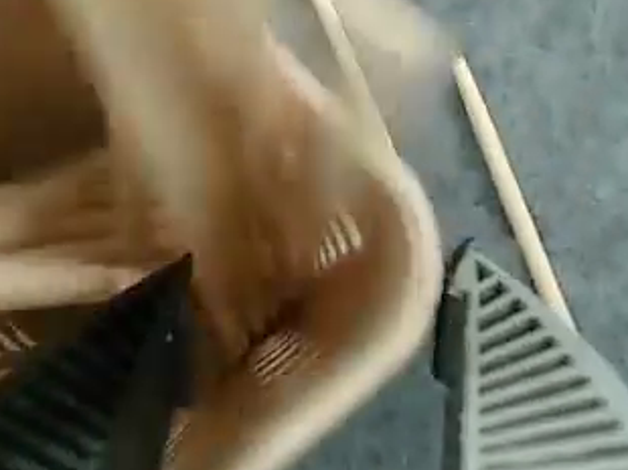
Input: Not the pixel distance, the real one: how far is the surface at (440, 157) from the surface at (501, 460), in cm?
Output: about 17.1 cm
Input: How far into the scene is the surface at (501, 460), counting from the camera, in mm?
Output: about 94 mm
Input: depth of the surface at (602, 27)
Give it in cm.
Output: about 26.3 cm
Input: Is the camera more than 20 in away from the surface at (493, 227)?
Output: nope
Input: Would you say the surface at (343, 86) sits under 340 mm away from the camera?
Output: yep
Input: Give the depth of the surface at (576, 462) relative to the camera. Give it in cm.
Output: about 9.3 cm
